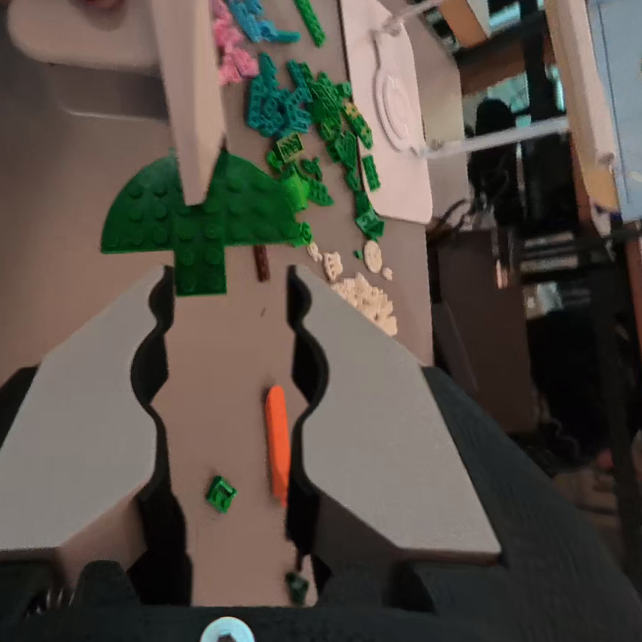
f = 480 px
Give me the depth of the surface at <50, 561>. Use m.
0.057 metres.
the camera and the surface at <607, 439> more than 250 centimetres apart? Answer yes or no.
No.
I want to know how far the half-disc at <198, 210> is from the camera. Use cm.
14.6 centimetres.
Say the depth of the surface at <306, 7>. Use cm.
38.6 centimetres.
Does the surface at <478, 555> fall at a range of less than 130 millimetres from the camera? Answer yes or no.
Yes.
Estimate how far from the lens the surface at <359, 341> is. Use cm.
10.5 centimetres.
